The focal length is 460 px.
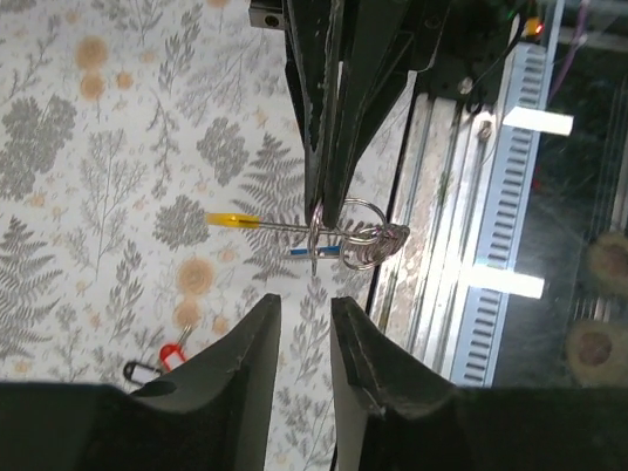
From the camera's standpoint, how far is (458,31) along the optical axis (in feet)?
1.553

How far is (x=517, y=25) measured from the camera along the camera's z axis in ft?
1.605

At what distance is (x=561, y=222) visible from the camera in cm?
45.1

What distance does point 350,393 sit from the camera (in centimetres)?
8.4

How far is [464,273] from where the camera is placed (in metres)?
0.454

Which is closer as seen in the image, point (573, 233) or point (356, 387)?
point (356, 387)

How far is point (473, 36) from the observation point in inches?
18.59

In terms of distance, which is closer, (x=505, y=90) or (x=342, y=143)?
(x=342, y=143)

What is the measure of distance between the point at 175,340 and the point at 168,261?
0.271ft

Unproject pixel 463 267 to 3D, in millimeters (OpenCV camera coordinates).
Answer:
(149, 32, 455)

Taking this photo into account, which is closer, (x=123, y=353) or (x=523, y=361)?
(x=523, y=361)

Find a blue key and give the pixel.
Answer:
[302,251]

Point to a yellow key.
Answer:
(231,219)

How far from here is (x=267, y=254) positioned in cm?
47.4

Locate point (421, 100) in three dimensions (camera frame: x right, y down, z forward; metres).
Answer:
(0.113, -0.142, 0.482)

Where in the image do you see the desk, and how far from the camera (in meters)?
(53,136), 0.514 meters

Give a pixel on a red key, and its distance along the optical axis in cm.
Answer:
(175, 350), 46.3 cm

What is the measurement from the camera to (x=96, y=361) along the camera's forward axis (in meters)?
0.475

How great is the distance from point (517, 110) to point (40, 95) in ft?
1.733

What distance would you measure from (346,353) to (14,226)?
1.747 ft
